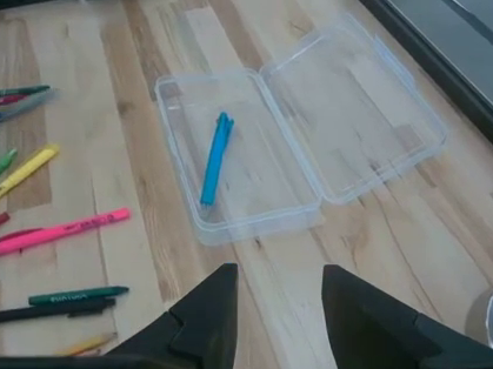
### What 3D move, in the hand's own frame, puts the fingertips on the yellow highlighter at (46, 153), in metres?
The gripper should go 0.235m to the left, 0.031m down and 0.330m forward.

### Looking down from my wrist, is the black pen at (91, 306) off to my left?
Yes.

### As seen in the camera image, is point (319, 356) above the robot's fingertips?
No.

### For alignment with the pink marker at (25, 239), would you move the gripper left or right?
I'd say left.

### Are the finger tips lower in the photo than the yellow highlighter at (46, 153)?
Yes.

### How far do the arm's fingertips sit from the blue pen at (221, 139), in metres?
Distance is 0.340m.

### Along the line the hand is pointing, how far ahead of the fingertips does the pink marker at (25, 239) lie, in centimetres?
24.2cm forward.

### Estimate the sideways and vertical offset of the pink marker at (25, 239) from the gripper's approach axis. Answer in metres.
The in-plane displacement from the gripper axis to the pink marker at (25, 239) amounts to 0.225m to the left and 0.097m down.

